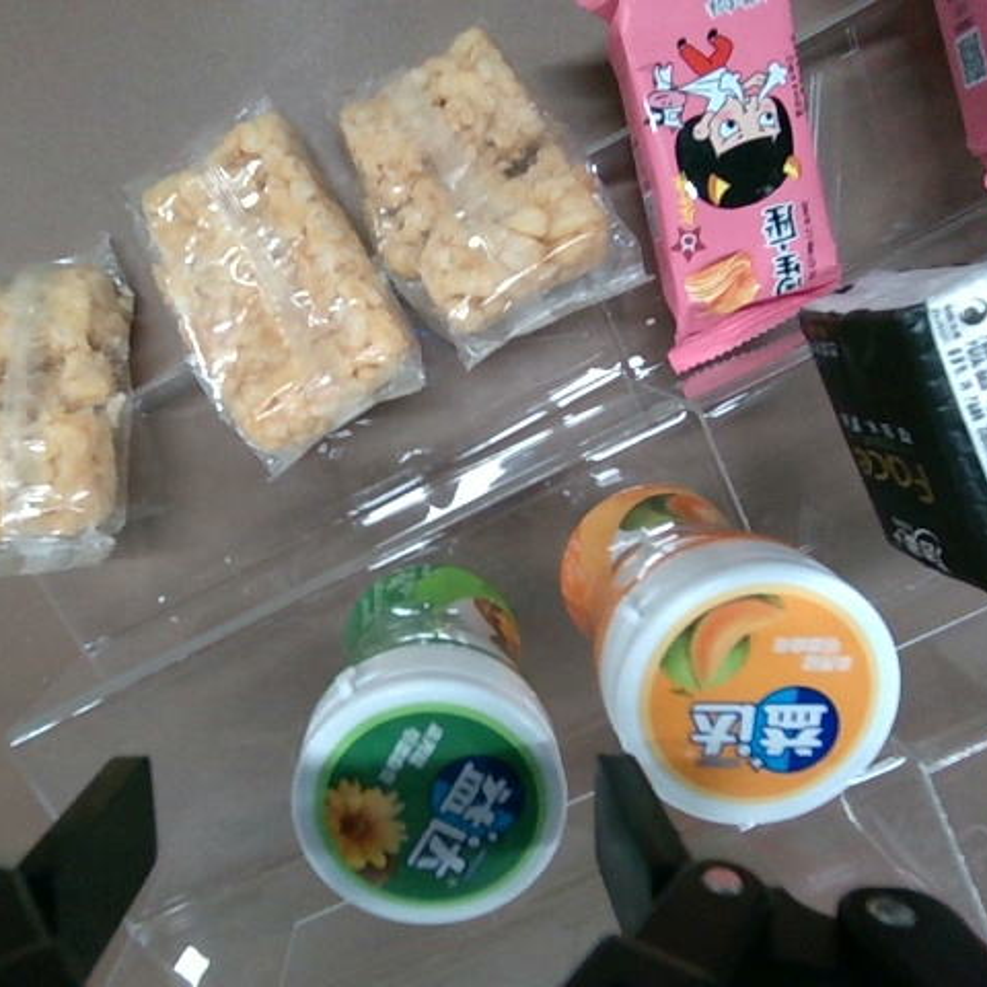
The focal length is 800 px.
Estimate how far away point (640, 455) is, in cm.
29.9
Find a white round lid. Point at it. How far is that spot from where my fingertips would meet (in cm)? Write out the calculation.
Where the fingertips would meet: pixel (380, 767), depth ≈ 15.5 cm
White round lid: pixel (426, 796), depth ≈ 15.3 cm
Forward = object depth - fingertip depth = 15.3 - 15.5 = -0.2 cm
Right of the fingertips ≈ 0.9 cm
Down from the fingertips ≈ 0.5 cm
Distance = √(forward² + right² + down²) = √((-0.2)² + 0.9² + 0.5²) = 1.0 cm
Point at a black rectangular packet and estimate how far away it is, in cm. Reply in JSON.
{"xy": [961, 432], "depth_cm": 16.7}
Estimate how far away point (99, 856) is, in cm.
11.7
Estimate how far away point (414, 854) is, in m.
0.155
